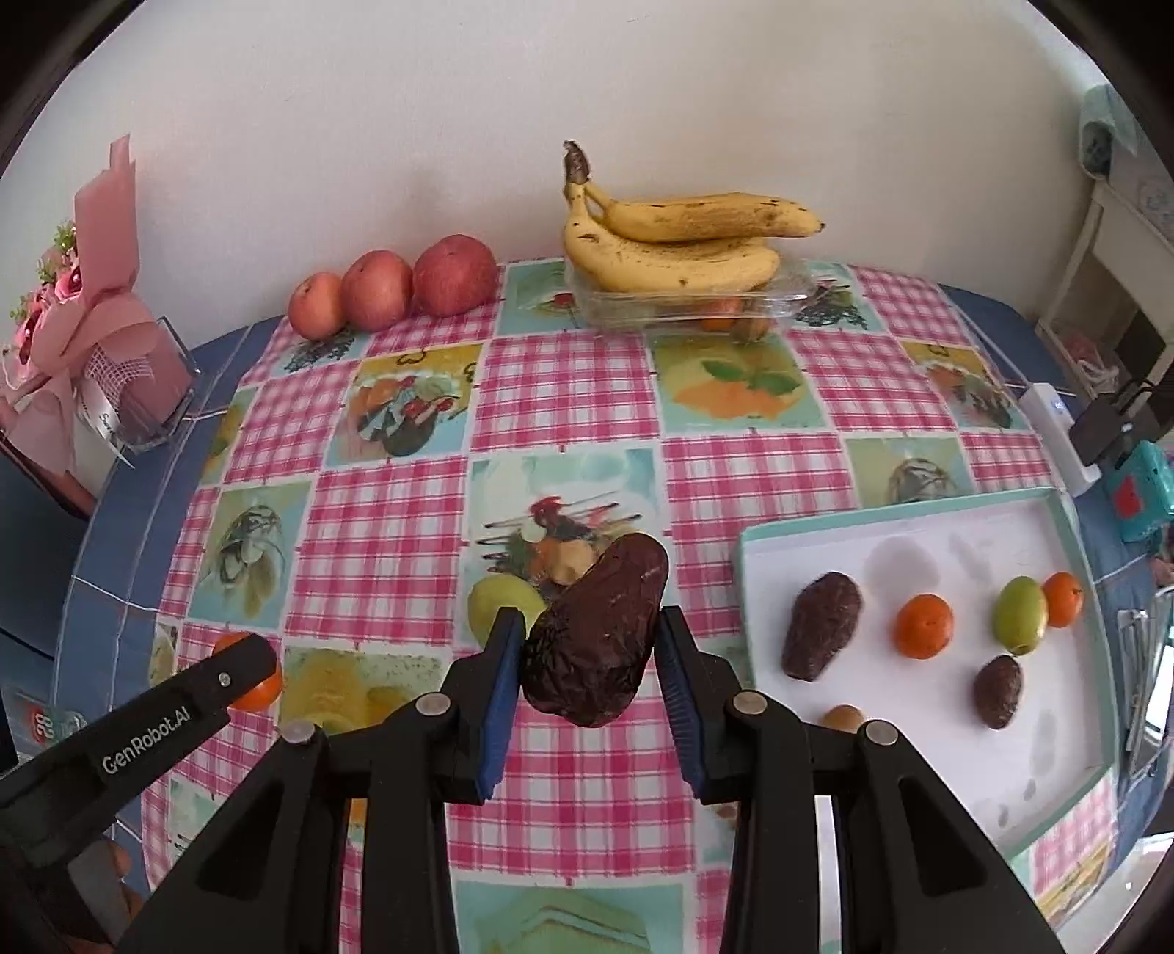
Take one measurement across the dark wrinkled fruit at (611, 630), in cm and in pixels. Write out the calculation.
Actual size ≈ 2.8 cm
Opposite edges: (547, 606), (653, 646)
Size in pixels = √((653 − 547)² + (646 − 606)²) = 113 px
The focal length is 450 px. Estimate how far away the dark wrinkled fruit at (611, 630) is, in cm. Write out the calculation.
Distance from the camera = focal length × actual size / size in pixels = 450 × 2.8 / 113 = 11.2 cm
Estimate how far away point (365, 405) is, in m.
0.322
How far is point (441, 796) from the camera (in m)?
0.060
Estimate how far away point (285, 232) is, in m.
0.353
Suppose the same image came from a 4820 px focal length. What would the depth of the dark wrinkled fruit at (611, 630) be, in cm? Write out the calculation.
Distance from the camera = focal length × actual size / size in pixels = 4820 × 2.8 / 113 = 119.4 cm
